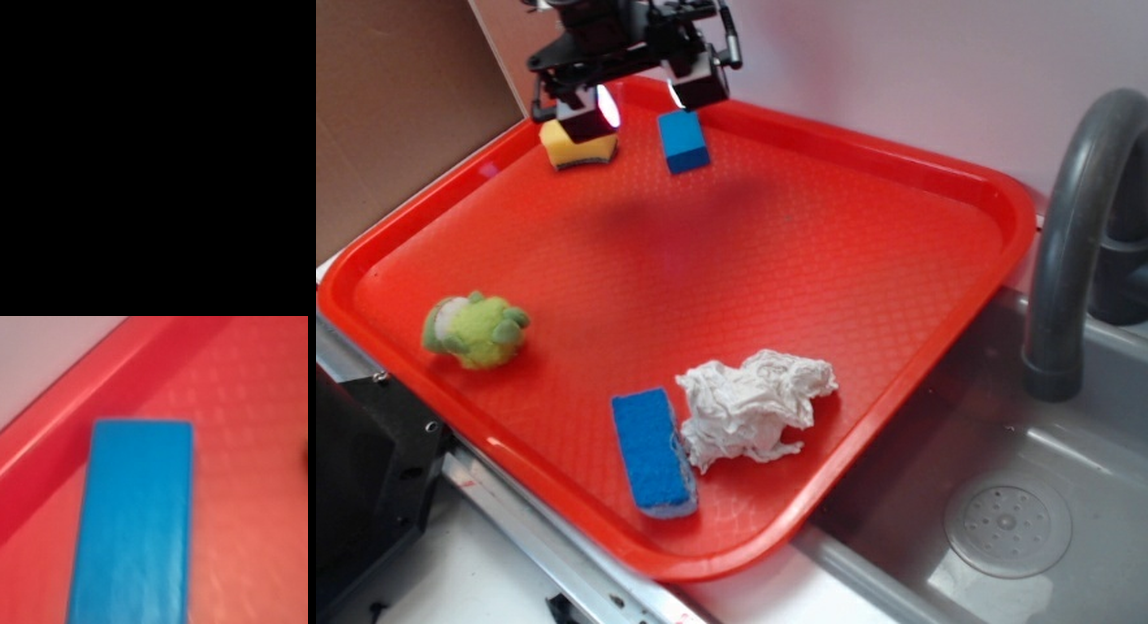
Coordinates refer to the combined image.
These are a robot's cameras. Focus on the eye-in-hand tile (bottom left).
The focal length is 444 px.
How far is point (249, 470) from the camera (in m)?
0.142
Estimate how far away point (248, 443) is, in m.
0.145
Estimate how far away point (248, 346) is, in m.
0.158
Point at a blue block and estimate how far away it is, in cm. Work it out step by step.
Position in the image: (134, 532)
Opposite edges: (79, 531), (188, 535)
Span in the image = √((188 − 79)² + (535 − 531)²) = 109 px
Physical span ≈ 3.1 cm
Depth = focal length × physical span ÷ span in the image = 444 × 3.1 ÷ 109 = 12.6 cm
